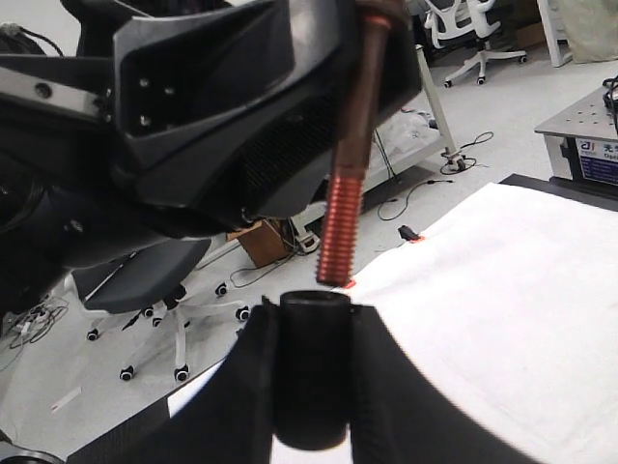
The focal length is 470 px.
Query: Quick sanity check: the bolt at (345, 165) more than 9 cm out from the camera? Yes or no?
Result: Yes
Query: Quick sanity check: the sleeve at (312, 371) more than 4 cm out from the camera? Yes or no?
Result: Yes
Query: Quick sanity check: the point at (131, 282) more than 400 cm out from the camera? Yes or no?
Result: No
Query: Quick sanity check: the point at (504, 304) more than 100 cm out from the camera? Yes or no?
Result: No
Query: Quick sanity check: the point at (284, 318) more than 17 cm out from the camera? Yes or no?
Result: No
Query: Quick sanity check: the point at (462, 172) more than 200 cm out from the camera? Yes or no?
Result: Yes
